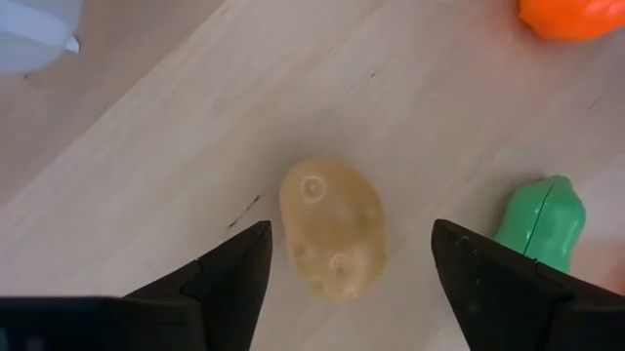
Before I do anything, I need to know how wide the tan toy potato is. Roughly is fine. 0.04 metres
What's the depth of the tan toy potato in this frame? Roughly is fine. 0.12 metres
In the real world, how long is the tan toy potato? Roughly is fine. 0.06 metres
